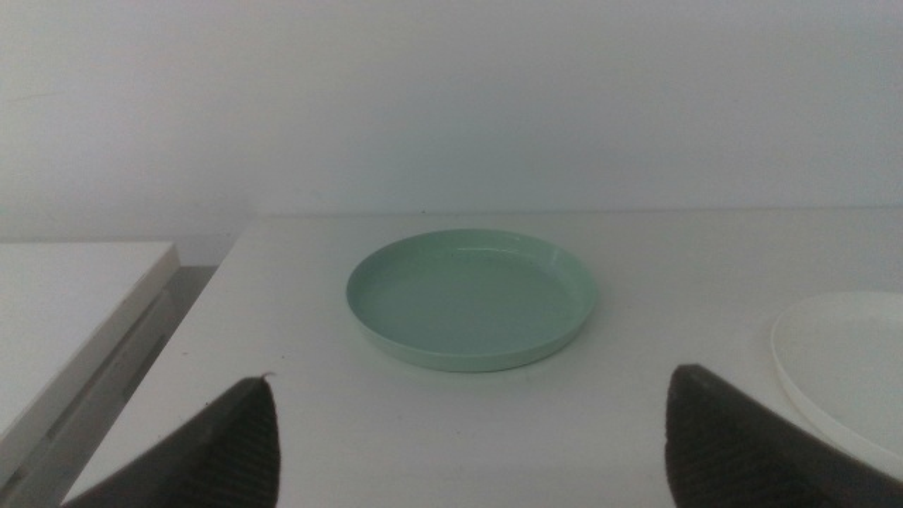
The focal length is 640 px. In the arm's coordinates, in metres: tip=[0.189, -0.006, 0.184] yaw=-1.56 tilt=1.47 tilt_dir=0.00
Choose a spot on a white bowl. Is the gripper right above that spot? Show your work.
White bowl: at (847, 369)
Spot straight below the gripper: below the picture
Gap right in the picture ≈ 0.243 m
Gap up in the picture ≈ 0.223 m
Picture right, in the arm's axes = (cos(yaw), sin(yaw)) = (cos(-1.56), sin(-1.56)) = (0.011, -1.000)
Picture up, in the arm's axes = (-sin(yaw), cos(yaw)) = (1.000, 0.011)
Move = gap right × picture right + gap up × picture up = 0.243 × (0.011, -1.000) + 0.223 × (1.000, 0.011) = (0.226, -0.241) m
Target = tip + move = (0.189, -0.006) + (0.226, -0.241) = (0.415, -0.247) m
Length of the move = √(0.226² + (-0.241)²) = 0.330 m
Lined up (within 0.02 m)? 0.330 ≥ 0.02, so no
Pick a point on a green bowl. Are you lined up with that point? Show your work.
Green bowl: at (469, 298)
Spot straight below the gripper: below the picture
Gap right in the picture ≈ 0.011 m
Gap up in the picture ≈ 0.320 m
Picture right, in the arm's axes = (cos(yaw), sin(yaw)) = (cos(-1.56), sin(-1.56)) = (0.011, -1.000)
Picture up, in the arm's axes = (-sin(yaw), cos(yaw)) = (1.000, 0.011)
Move = gap right × picture right + gap up × picture up = 0.011 × (0.011, -1.000) + 0.320 × (1.000, 0.011) = (0.320, -0.007) m
Target = tip + move = (0.189, -0.006) + (0.320, -0.007) = (0.509, -0.013) m
Length of the move = √(0.320² + (-0.007)²) = 0.320 m
Lined up (within 0.02 m)? 0.320 ≥ 0.02, so no
